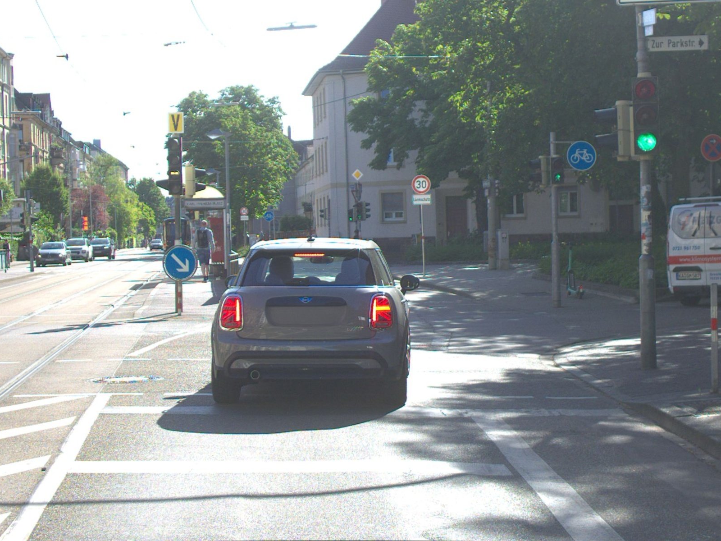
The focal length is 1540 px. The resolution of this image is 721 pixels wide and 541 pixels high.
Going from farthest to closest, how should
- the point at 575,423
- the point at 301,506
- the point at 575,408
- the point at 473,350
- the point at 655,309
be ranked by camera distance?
the point at 655,309, the point at 473,350, the point at 575,408, the point at 575,423, the point at 301,506

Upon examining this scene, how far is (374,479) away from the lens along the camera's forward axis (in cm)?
956

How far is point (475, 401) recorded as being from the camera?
550 inches

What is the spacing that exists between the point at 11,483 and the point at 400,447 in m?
2.91

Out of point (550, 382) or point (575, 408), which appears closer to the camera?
point (575, 408)

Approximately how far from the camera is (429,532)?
26.4ft

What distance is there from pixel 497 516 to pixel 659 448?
3.02 metres

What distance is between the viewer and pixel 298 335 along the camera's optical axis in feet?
41.6

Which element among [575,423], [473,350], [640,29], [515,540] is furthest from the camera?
[640,29]

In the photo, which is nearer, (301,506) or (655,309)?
(301,506)

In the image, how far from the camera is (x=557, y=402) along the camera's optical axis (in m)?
14.0

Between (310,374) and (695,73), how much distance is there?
987 inches

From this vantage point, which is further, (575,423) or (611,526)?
(575,423)

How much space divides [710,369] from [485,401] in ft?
10.6

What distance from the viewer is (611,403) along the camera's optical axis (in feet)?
46.0

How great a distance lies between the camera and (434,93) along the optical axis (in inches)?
3019

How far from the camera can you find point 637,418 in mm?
12854

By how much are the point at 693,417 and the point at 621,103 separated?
75.7 ft

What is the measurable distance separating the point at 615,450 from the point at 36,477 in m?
4.10

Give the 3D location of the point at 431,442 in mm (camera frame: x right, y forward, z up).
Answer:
(511, 11194, -1239)

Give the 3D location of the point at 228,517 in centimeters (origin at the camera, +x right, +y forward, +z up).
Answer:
(-70, 818, -130)

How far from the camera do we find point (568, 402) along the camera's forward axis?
46.0 feet

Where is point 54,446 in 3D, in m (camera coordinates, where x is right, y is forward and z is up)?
(-2.16, 10.85, -1.23)
